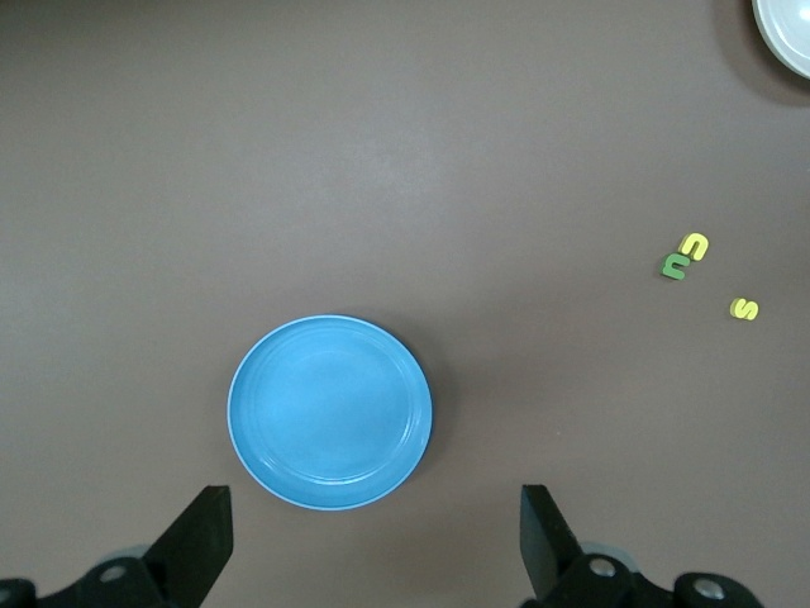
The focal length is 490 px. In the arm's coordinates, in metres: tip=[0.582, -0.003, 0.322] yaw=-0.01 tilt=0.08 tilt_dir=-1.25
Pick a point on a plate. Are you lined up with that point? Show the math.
Plate: pixel (330, 413)
Spot straight below the gripper: (390, 319)
Error right in the picture ≈ -0.062 m
Error up in the picture ≈ -0.093 m
Picture right, in the arm's axes = (cos(yaw), sin(yaw)) = (cos(-0.01), sin(-0.01)) = (1.000, -0.010)
Picture up, in the arm's axes = (-sin(yaw), cos(yaw)) = (0.010, 1.000)
Move = error right · picture right + error up · picture up = -0.062 · (1.000, -0.010) + (-0.093) · (0.010, 1.000) = (-0.063, -0.092) m
Goal = tip + move = (0.582, -0.003) + (-0.063, -0.092) = (0.519, -0.095) m
Length of the move = √((-0.063)² + (-0.092)²) = 0.112 m
Lined up (within 0.02 m)? 0.112 ≥ 0.02, so no
